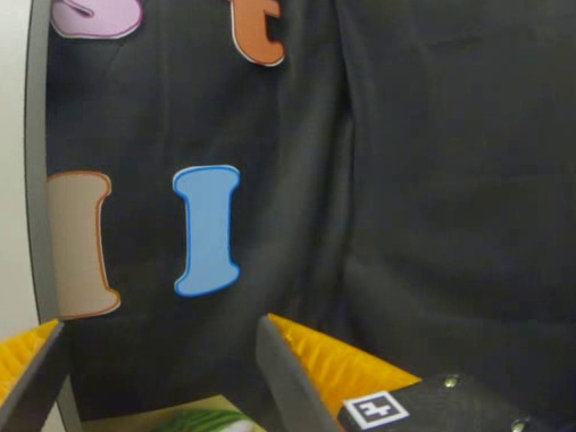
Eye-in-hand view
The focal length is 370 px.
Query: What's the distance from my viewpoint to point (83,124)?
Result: 22.1 inches.
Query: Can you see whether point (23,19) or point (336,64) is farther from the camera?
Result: Point (336,64).
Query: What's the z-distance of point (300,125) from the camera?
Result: 34.7 inches.
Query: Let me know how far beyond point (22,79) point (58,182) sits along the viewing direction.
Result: 13.7 inches.
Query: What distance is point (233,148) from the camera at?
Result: 30.4 inches.
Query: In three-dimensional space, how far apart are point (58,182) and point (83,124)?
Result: 5.2 inches.
